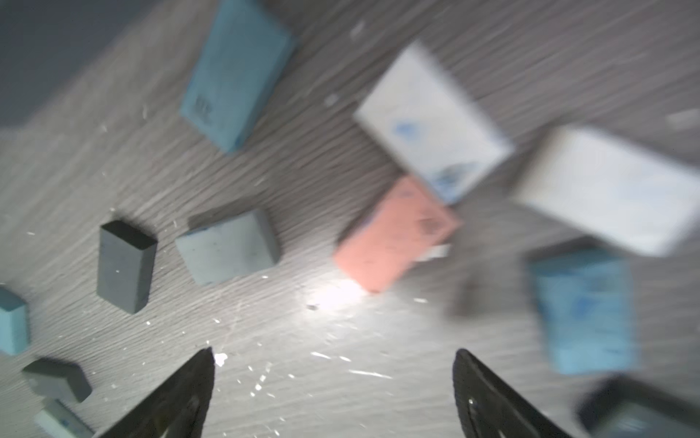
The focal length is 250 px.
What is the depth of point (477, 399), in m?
0.075
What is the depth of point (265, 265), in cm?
10.6
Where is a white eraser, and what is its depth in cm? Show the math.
Position in the image: (419, 114)
Edge pixels: (382, 76), (480, 180)
Span in the image = √((480 - 382)² + (180 - 76)²) = 143 px
Real span ≈ 4.3 cm
Distance = focal length · real span / span in the image = 250 · 4.3 / 143 = 7.5 cm
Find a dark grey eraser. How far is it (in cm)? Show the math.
Position in the image: (127, 248)
Edge pixels: (98, 263), (152, 271)
Span in the image = √((152 - 98)² + (271 - 263)²) = 55 px
Real span ≈ 2.8 cm
Distance = focal length · real span / span in the image = 250 · 2.8 / 55 = 12.7 cm
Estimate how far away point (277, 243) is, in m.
0.111
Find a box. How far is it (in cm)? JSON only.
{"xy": [249, 47], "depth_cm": 7.8}
